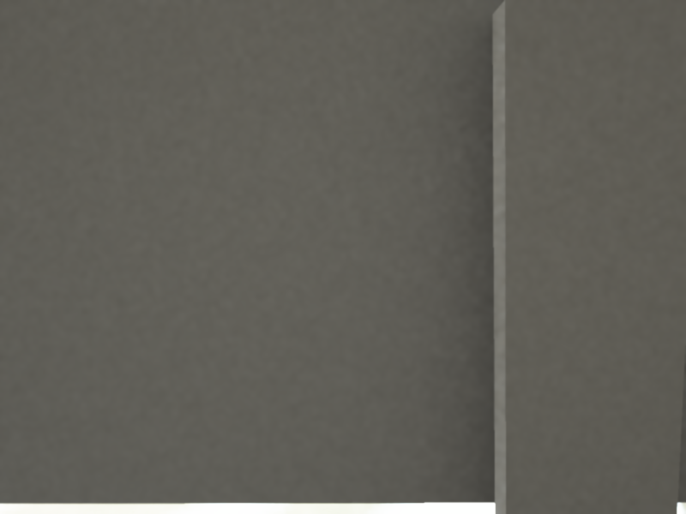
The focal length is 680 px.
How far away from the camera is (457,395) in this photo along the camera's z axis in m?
0.25

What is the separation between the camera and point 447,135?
0.23 metres

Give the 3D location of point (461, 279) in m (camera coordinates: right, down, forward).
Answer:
(0.042, 0.008, 0.239)

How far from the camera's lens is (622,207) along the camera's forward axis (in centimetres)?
20.5

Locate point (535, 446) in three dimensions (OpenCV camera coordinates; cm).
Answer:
(6.3, 6.2, 22.0)

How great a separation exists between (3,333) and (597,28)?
0.755ft

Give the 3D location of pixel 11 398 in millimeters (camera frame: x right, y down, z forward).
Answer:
(-127, 54, 260)

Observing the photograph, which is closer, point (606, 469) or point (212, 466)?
point (606, 469)

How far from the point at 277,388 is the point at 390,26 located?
13.4cm

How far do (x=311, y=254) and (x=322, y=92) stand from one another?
0.185ft

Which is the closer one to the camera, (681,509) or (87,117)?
(87,117)

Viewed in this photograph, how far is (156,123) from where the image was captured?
0.24m

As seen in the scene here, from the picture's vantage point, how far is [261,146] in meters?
0.24

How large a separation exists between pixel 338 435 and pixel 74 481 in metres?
0.11

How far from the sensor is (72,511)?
0.46 meters

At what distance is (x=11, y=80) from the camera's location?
0.24m

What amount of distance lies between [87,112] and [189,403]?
0.367 ft

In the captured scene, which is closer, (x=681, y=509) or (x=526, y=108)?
(x=526, y=108)

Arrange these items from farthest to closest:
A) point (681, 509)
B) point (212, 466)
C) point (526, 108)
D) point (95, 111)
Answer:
point (681, 509) → point (212, 466) → point (95, 111) → point (526, 108)

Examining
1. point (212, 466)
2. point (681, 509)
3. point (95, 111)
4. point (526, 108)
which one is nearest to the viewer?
point (526, 108)

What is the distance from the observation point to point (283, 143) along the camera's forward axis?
0.771 ft

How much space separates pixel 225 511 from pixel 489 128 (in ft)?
1.09

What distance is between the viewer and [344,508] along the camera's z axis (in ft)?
1.47
